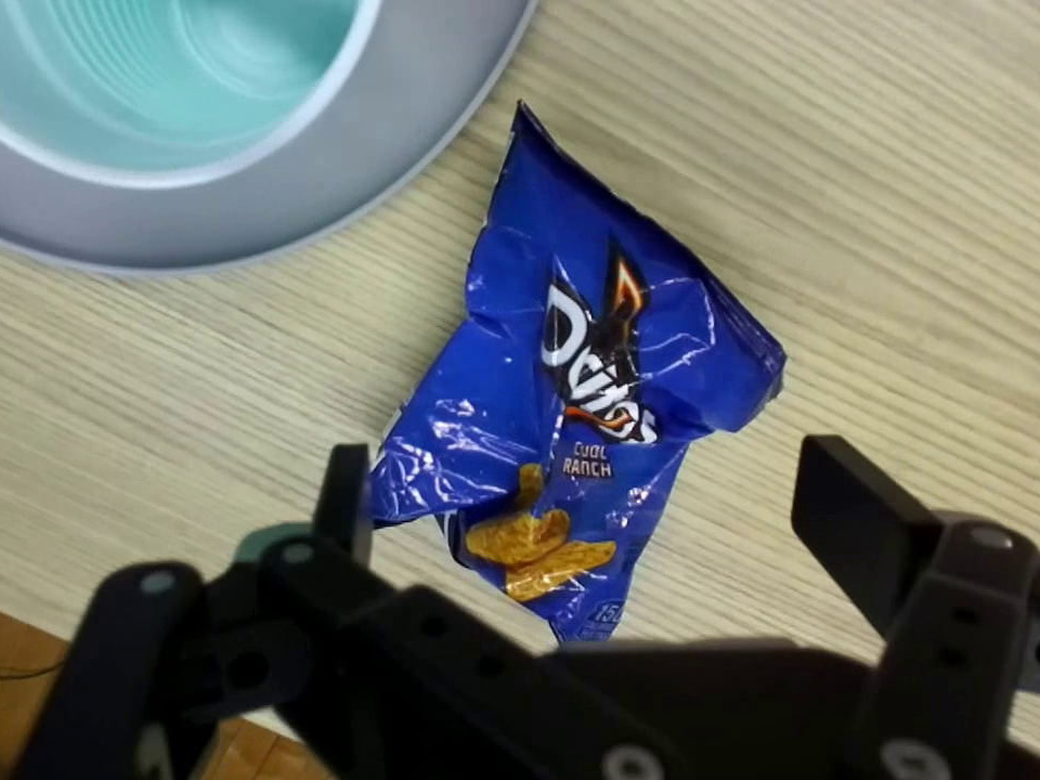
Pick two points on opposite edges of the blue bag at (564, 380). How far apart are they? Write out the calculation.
Actual span: about 12.4 cm
Edge pixels: (454, 555), (661, 227)
Apparent span = sqrt((661 - 454)^2 + (555 - 227)^2) = 388 px
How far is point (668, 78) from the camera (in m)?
0.249
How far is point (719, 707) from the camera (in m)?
0.087
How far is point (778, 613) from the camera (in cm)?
30.9
